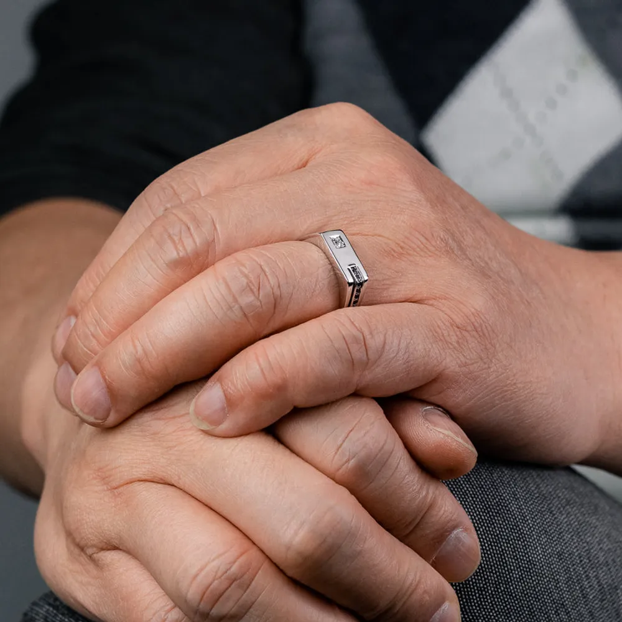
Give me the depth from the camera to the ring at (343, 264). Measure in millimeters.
approx. 290 millimeters
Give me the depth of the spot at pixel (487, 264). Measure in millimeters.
approx. 321 millimeters
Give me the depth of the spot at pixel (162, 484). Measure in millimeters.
approx. 284 millimeters
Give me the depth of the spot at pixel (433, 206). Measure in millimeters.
approx. 318 millimeters
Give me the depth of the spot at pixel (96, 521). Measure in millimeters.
approx. 290 millimeters
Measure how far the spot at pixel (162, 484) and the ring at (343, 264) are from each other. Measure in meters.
approx. 0.077 meters
